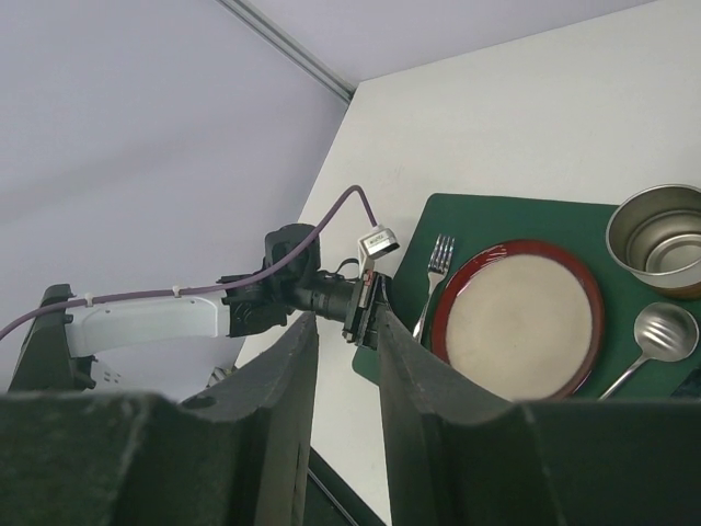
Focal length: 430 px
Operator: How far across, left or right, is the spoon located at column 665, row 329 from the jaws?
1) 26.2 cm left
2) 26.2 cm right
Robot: 2
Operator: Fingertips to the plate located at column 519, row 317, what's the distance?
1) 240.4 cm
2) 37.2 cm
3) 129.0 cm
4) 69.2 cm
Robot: 2
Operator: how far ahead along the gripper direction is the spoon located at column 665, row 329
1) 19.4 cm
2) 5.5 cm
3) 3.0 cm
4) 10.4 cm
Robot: 4
